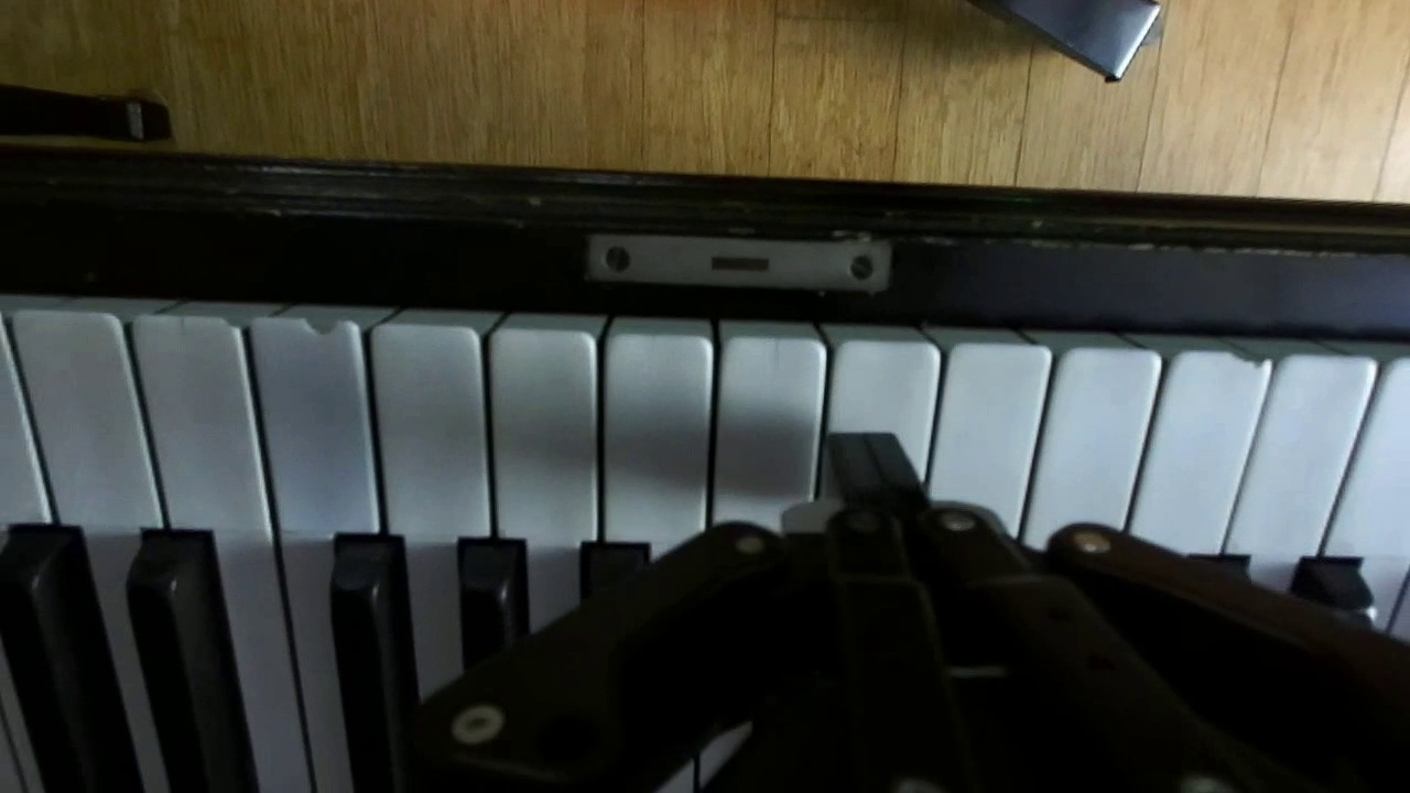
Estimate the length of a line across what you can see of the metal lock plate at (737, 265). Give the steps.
True size ~ 6.8 cm
Opposite edges: (589, 259), (890, 267)
Apparent size = sqrt((890 - 589)**2 + (267 - 259)**2) = 301 px
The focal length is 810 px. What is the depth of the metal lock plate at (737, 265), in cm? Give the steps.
Distance from the camera = focal length * true size / apparent size = 810 * 6.8 / 301 = 18.3 cm
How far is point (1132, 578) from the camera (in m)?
0.111
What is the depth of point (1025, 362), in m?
0.169
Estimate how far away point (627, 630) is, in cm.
10.0
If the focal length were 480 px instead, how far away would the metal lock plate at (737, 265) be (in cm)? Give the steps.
Distance from the camera = focal length * true size / apparent size = 480 * 6.8 / 301 = 10.8 cm
